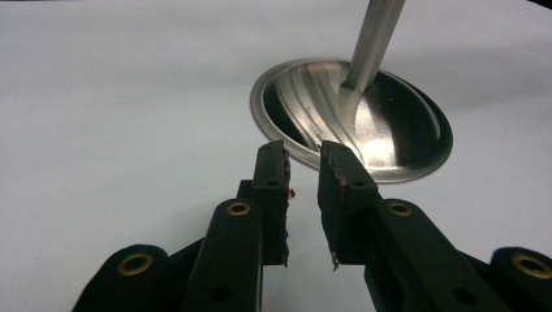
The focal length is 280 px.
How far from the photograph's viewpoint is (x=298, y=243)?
131 mm

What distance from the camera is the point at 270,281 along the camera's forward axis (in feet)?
0.386

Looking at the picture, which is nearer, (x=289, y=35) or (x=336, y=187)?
(x=336, y=187)

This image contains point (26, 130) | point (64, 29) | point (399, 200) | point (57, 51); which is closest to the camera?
point (399, 200)

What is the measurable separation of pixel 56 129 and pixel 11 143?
22 mm

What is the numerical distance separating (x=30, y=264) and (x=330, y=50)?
0.274m

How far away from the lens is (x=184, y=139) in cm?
17.2

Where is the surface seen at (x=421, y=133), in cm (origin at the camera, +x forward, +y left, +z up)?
(19.4, -10.0, 1.6)

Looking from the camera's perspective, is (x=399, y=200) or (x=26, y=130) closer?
(x=399, y=200)

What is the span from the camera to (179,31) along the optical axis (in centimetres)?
27.7

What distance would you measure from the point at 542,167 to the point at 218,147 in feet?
0.703

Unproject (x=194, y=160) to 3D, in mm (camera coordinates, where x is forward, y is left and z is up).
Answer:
(161, 46, -2)

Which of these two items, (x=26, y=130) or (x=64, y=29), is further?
(x=64, y=29)

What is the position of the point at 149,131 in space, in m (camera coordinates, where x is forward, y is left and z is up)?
(0.173, 0.078, 0.015)

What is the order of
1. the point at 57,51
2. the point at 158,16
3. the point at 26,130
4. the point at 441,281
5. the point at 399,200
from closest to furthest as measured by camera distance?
the point at 441,281 < the point at 399,200 < the point at 26,130 < the point at 57,51 < the point at 158,16

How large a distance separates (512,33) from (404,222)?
0.471 m

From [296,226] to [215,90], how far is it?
12.5cm

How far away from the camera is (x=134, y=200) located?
138 mm

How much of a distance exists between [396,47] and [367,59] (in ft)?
0.525

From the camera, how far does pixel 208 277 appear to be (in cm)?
5.3

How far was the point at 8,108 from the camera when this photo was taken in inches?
6.89

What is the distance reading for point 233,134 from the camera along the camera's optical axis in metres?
0.179

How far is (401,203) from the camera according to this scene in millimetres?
74
